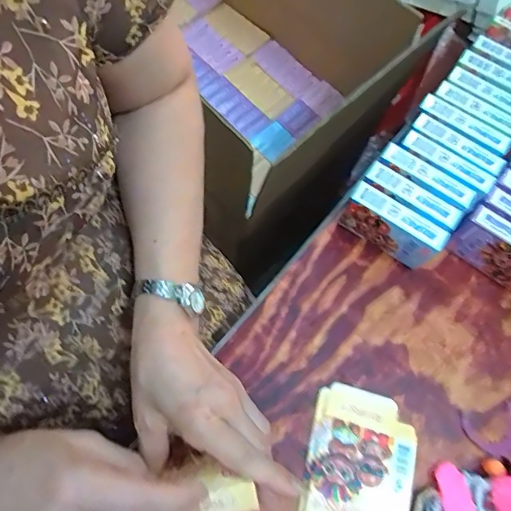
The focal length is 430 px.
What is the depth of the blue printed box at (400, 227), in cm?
42.2
